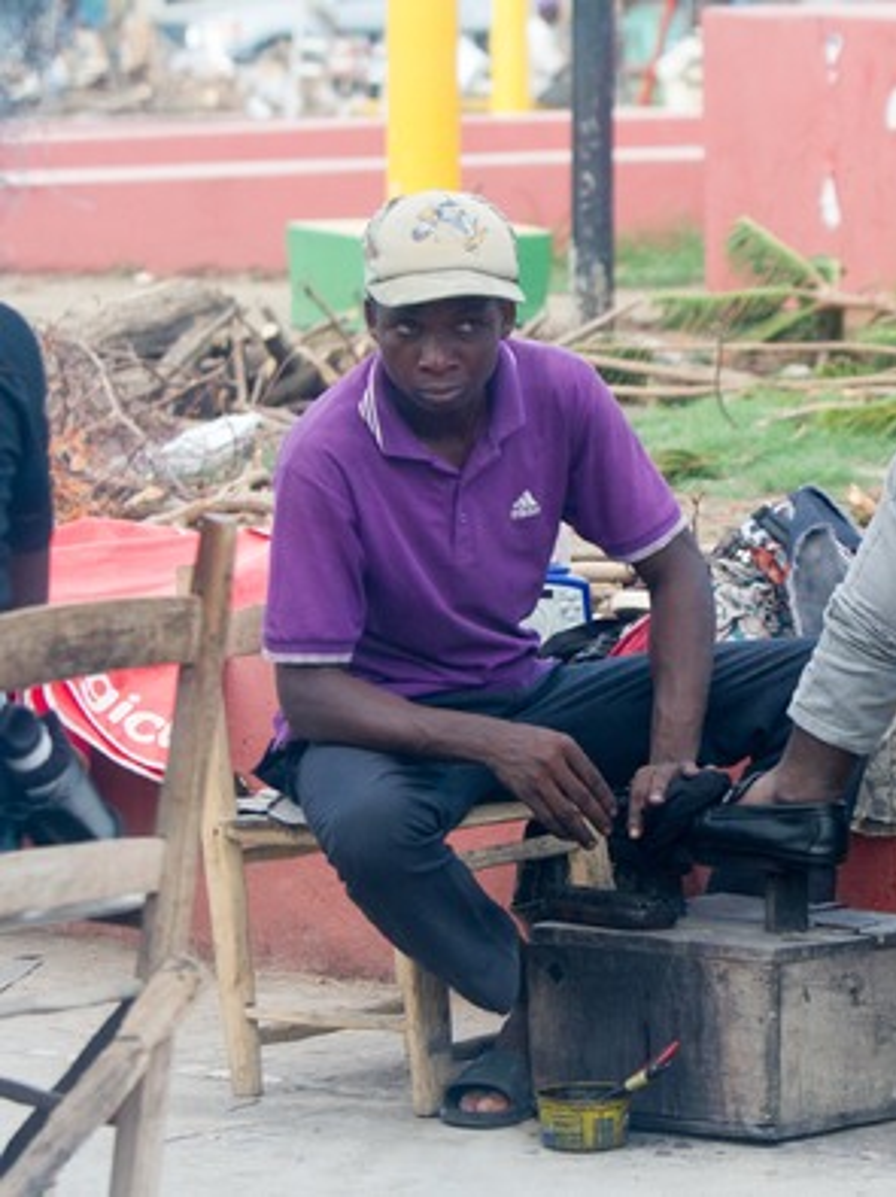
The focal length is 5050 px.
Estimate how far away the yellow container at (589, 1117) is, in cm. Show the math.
Opposite edges: (536, 1114), (629, 1114)
Real size ≈ 14.1 cm
Size in the image = 629 − 536 = 93 px
Distance = focal length × real size / size in the image = 5050 × 14.1 / 93 = 765.6 cm
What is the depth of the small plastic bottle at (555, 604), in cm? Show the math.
Opposite edges: (551, 564), (550, 638)
Real size ≈ 14.0 cm
Size in the image = √((551 − 550)² + (638 − 564)²) = 74 px
Distance = focal length × real size / size in the image = 5050 × 14.0 / 74 = 955.4 cm
